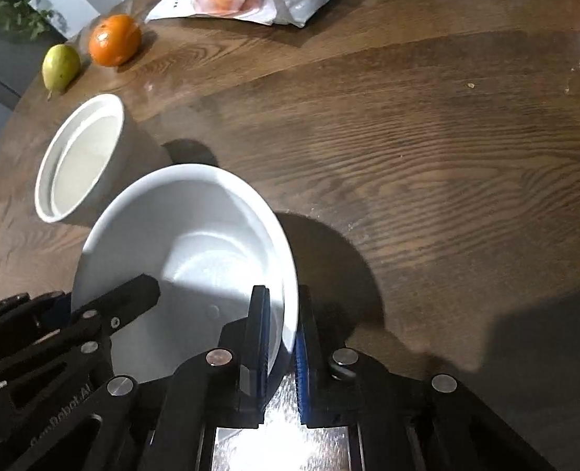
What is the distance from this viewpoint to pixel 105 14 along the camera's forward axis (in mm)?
381

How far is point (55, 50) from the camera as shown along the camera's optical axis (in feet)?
0.924

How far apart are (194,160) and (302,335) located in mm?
148

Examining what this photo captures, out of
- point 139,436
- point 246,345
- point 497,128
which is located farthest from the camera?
point 497,128

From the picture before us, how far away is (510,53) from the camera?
14.7 centimetres

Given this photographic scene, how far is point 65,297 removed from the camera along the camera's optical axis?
13.1 cm

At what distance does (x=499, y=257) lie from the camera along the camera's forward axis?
0.126 metres

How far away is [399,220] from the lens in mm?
147

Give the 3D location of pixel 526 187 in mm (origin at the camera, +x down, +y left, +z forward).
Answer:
(-22, -119, 128)

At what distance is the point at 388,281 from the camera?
0.464 feet

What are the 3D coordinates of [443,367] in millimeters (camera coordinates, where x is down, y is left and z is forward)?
(59, -68, 122)

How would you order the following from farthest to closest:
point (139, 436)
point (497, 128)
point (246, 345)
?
point (497, 128) → point (246, 345) → point (139, 436)

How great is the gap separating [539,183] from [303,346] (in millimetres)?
140

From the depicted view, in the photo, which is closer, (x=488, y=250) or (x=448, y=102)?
(x=488, y=250)

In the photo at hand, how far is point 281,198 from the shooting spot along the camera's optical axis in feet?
0.561

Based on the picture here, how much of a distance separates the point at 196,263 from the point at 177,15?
9.64 inches

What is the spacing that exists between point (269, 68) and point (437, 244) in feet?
0.527

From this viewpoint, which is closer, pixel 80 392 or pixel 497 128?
pixel 80 392

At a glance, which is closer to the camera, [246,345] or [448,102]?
[246,345]

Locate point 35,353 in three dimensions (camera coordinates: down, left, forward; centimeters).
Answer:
(4.5, 9.0, 8.3)

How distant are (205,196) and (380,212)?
8.4cm

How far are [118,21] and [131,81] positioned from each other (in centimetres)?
7.2

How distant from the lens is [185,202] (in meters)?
0.149
